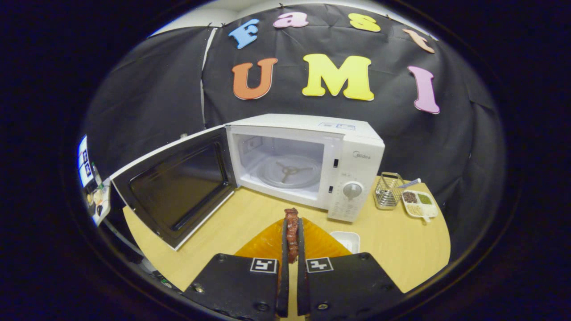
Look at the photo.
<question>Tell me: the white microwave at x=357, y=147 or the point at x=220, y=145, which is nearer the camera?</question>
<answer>white microwave at x=357, y=147</answer>
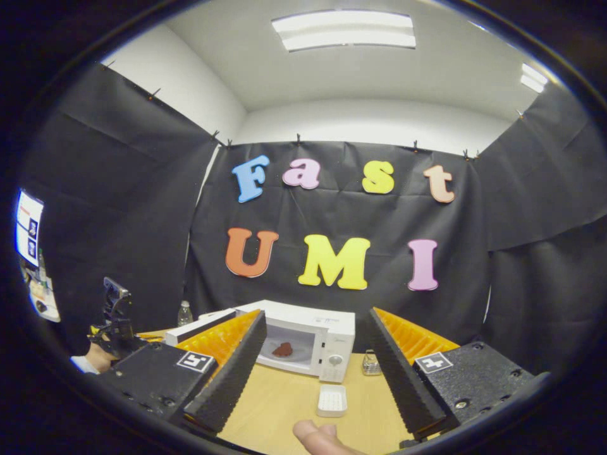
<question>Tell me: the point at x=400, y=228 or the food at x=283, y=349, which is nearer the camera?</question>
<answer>food at x=283, y=349</answer>
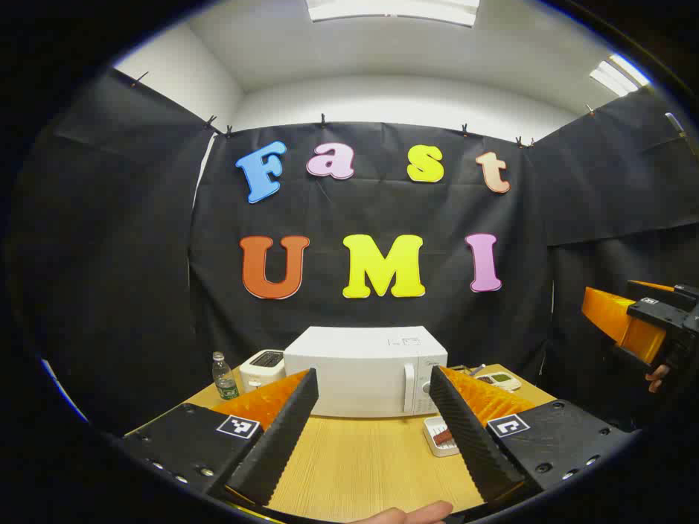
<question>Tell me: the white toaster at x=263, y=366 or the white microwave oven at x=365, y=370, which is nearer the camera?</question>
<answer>white microwave oven</answer>
